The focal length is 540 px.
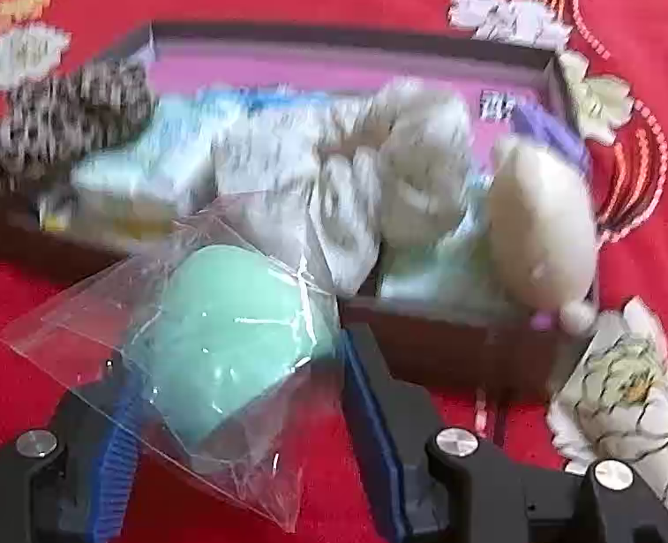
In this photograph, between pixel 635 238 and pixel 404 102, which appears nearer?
pixel 404 102

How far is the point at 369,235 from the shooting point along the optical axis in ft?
0.571

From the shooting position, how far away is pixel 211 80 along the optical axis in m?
0.346

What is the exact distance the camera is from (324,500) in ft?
0.548

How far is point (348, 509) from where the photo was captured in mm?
166

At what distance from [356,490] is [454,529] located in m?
0.107

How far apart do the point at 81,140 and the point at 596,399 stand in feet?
0.767

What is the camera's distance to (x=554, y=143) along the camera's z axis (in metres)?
0.190

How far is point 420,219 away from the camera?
0.172 metres

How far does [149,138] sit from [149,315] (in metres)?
0.151

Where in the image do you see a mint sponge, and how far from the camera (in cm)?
(233, 346), 9.6 cm

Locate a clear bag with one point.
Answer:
(167,377)

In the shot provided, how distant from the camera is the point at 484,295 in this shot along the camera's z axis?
178 mm

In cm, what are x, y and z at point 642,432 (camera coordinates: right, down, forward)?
(10.7, 5.7, 15.8)

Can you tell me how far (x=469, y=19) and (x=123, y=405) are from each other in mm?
400

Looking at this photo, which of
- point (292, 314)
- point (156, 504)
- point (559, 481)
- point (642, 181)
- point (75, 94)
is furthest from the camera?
point (642, 181)

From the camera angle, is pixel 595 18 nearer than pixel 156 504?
No

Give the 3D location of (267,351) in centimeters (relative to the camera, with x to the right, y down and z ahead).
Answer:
(-1.2, 1.5, 9.7)

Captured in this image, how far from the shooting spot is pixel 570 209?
0.491 feet
